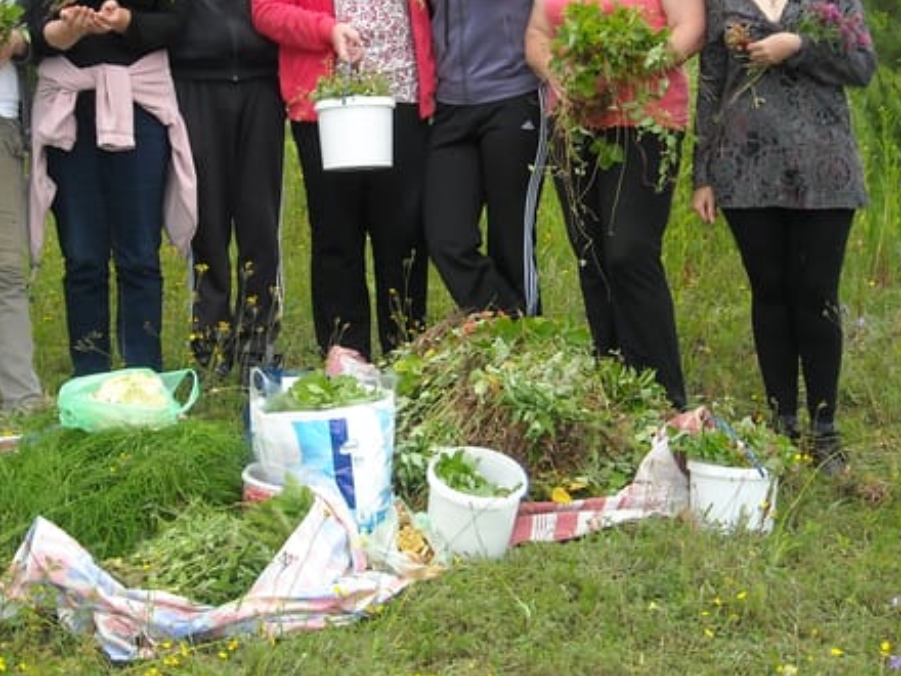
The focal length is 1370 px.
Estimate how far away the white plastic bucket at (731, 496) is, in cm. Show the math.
Edges: (689, 496), (776, 496)
Actual span ≈ 24.4 cm
Span in pixels = 776 - 689 = 87 px
Distance from the camera = focal length * actual span / span in pixels = 1370 * 24.4 / 87 = 384.2 cm
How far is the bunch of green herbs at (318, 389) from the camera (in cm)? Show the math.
Edges: (268, 401), (382, 396)
Actual span ≈ 32.5 cm
Span in pixels = sqrt((382 - 268)^2 + (401 - 396)^2) = 114 px
Distance from the camera = focal length * actual span / span in pixels = 1370 * 32.5 / 114 = 390.6 cm
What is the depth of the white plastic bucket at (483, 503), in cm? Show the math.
Edges: (477, 447), (477, 560)
Actual span ≈ 30.9 cm
Span in pixels = 560 - 447 = 113 px
Distance from the camera = focal length * actual span / span in pixels = 1370 * 30.9 / 113 = 374.6 cm
